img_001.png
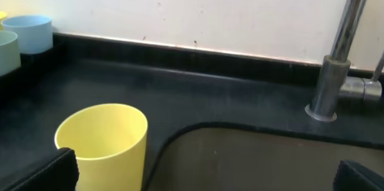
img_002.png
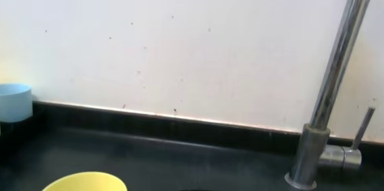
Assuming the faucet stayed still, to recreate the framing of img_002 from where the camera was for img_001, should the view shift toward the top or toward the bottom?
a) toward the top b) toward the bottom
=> a)
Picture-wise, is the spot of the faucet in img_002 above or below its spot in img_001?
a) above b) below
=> b)
